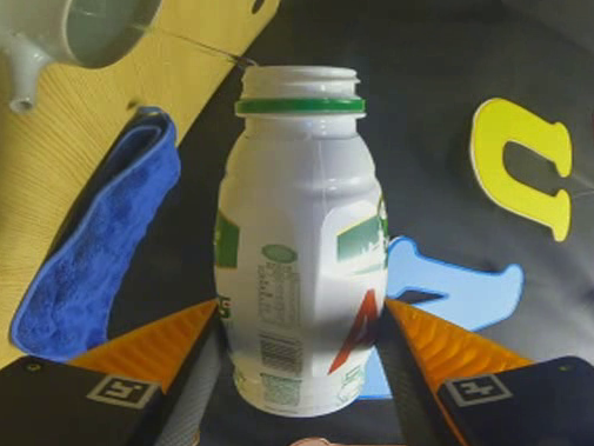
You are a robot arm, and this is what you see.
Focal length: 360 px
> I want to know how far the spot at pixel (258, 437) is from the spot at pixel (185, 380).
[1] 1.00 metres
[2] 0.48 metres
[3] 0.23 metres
[2]
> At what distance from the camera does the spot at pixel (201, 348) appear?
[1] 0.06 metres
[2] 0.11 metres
[2]
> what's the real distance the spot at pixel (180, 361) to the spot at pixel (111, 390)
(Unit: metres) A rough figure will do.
0.03 metres
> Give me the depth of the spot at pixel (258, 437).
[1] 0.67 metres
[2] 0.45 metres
[2]
